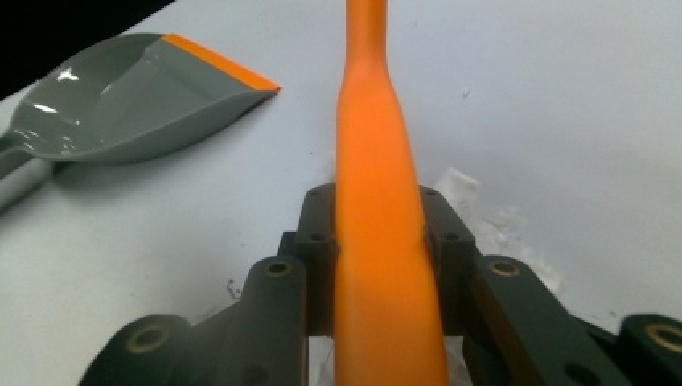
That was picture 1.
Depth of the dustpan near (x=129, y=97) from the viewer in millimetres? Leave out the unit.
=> 291
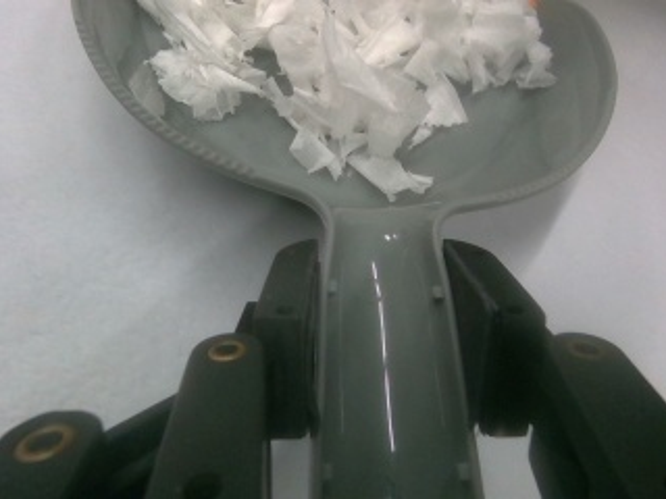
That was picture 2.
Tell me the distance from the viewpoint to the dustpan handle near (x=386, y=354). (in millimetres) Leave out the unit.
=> 82
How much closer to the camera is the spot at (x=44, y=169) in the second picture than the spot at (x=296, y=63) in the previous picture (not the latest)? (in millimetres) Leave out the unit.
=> 126
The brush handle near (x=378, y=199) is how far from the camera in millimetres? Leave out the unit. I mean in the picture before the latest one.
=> 88
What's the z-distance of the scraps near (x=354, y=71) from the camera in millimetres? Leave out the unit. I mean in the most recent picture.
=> 153
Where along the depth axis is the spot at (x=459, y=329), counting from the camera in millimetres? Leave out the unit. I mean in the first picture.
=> 78
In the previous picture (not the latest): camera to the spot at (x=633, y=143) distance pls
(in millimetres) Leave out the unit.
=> 157
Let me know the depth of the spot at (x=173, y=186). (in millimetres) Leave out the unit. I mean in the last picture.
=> 143
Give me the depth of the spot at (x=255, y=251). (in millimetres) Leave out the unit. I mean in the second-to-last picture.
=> 172
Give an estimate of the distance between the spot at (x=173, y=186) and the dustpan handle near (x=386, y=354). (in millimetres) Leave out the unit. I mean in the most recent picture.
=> 94
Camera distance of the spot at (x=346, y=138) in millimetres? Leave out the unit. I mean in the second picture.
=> 150
